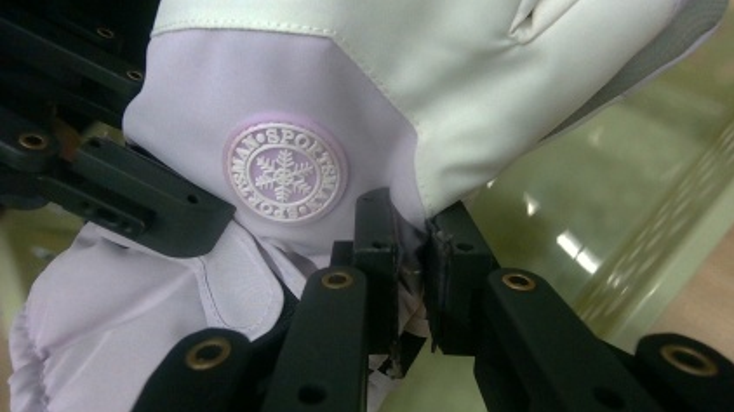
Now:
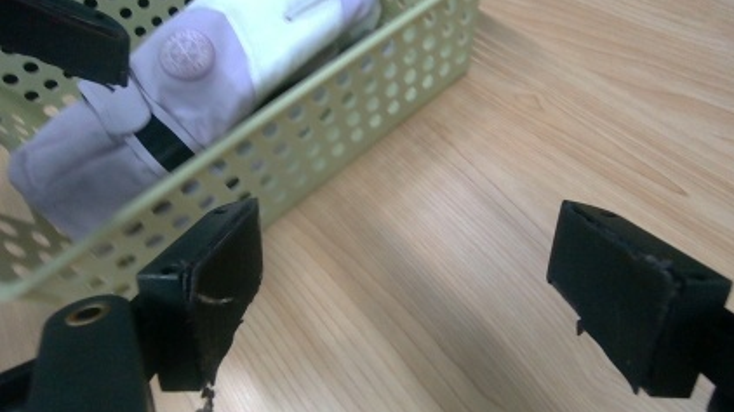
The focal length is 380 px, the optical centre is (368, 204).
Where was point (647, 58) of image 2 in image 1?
out of view
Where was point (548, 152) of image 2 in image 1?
out of view
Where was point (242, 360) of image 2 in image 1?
out of view
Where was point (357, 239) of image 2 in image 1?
out of view
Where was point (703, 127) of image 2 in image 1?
out of view
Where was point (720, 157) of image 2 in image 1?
out of view
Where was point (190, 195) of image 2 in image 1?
out of view
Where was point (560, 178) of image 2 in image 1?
out of view
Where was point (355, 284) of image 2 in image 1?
out of view
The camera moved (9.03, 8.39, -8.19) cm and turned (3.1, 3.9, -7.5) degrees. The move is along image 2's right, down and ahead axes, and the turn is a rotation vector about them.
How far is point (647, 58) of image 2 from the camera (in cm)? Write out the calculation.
Same point in image 1: out of view, so can't triangulate
Depth ≈ 25.5 cm
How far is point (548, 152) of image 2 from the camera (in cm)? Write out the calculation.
Same point in image 1: out of view, so can't triangulate
Depth ≈ 23.2 cm
